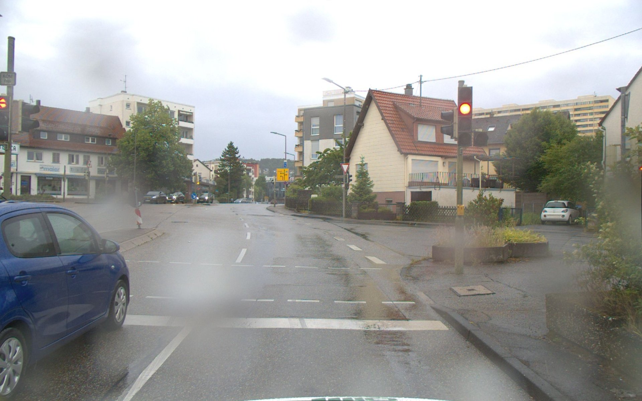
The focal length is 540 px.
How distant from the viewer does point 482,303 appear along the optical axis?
737 centimetres

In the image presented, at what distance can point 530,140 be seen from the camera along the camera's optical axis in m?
44.4

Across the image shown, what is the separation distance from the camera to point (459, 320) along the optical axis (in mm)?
6585

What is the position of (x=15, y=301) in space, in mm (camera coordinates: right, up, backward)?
(-2217, -710, -3848)

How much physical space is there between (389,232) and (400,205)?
38.5 feet

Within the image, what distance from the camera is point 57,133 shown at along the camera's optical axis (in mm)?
75930

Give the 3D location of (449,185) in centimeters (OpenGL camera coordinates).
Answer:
(805, 74, -3526)

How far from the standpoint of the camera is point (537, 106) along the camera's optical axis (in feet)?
151

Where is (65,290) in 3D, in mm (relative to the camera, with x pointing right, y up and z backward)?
(-2262, -776, -4688)

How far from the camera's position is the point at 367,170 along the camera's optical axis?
37.3m

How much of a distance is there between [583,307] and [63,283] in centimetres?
461

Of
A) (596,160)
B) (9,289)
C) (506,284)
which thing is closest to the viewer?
(9,289)

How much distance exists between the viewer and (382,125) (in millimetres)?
40007

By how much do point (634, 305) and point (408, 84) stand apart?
3970 centimetres

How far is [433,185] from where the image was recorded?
3515 centimetres

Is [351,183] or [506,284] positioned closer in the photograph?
[506,284]

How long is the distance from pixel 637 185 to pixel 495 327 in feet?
7.04

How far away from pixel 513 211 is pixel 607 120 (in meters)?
6.66

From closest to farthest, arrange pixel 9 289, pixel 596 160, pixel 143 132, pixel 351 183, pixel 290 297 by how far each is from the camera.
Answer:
pixel 9 289 < pixel 596 160 < pixel 290 297 < pixel 351 183 < pixel 143 132

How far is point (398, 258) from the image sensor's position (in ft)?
44.1

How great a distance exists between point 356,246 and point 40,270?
41.6 ft

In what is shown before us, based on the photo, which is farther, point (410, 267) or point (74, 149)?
point (74, 149)

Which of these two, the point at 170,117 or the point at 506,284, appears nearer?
the point at 506,284
